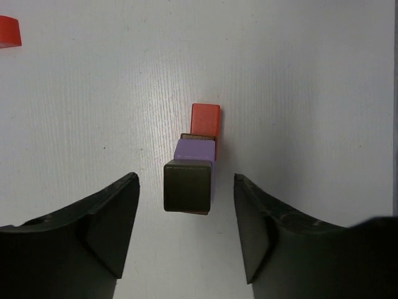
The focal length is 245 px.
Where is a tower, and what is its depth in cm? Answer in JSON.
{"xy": [195, 150], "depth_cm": 18.6}
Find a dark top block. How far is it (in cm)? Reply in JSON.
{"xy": [186, 194], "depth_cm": 14.9}
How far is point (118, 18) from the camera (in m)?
0.28
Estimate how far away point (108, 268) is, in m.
0.10
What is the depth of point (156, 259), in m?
0.31
